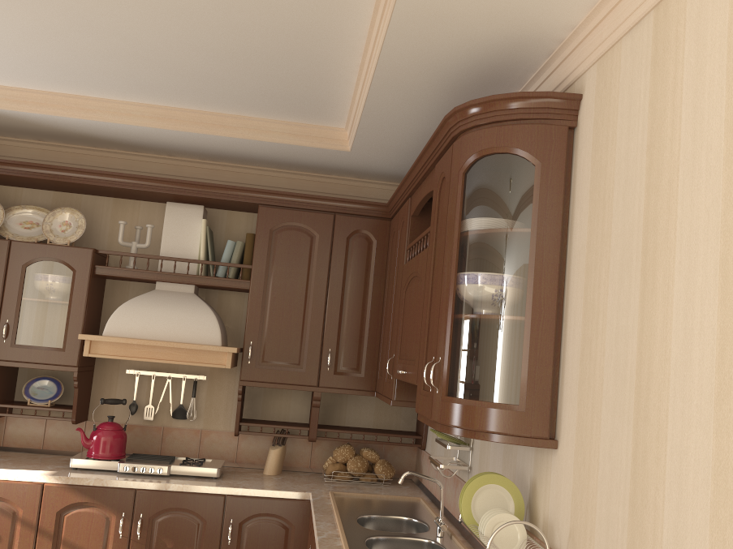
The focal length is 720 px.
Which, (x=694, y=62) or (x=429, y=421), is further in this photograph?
(x=429, y=421)

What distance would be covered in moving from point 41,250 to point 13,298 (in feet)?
0.89

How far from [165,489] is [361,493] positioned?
907 mm

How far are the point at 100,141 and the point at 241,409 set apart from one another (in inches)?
63.2

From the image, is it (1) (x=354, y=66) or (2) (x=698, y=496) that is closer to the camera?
(2) (x=698, y=496)

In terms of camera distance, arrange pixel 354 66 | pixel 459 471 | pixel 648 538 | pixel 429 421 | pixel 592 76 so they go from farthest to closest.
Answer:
1. pixel 459 471
2. pixel 354 66
3. pixel 429 421
4. pixel 592 76
5. pixel 648 538

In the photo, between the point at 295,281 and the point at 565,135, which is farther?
the point at 295,281

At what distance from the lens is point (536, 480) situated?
214 centimetres

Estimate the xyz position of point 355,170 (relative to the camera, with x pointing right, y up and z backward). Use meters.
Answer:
(-0.06, 0.57, -3.96)

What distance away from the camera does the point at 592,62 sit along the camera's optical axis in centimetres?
201

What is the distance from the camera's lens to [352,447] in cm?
382

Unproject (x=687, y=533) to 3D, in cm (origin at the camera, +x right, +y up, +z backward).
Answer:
(60, -48, -132)

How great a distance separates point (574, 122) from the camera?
210cm

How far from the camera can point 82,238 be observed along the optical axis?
398cm

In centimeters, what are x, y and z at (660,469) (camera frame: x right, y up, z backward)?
(60, -40, -144)

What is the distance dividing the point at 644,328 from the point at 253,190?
257 cm

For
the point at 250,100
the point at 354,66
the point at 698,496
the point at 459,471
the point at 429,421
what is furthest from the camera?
the point at 250,100

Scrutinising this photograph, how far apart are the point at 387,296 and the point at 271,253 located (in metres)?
0.65

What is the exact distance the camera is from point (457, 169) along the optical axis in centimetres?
229

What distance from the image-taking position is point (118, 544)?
10.8ft

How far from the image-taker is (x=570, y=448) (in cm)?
191

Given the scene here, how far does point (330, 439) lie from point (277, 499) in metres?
0.52

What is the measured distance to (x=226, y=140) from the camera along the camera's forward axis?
11.8 ft
